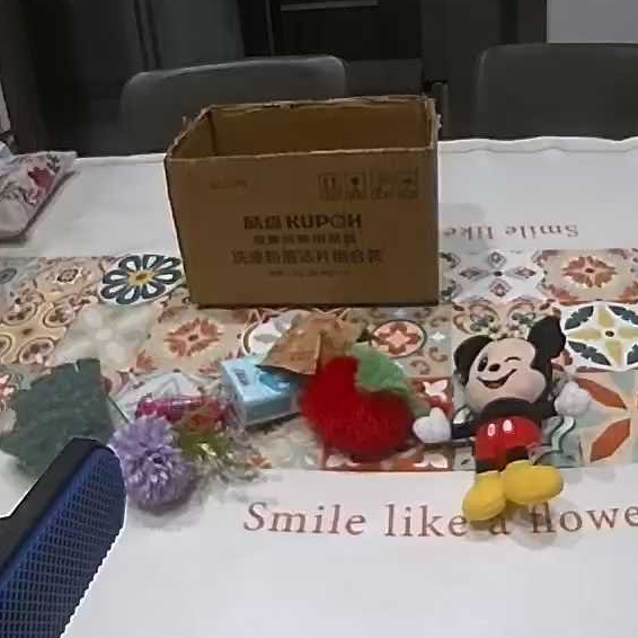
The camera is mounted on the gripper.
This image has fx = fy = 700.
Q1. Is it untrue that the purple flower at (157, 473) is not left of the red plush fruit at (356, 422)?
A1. Yes

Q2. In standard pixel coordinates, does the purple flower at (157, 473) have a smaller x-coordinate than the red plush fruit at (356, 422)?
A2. Yes

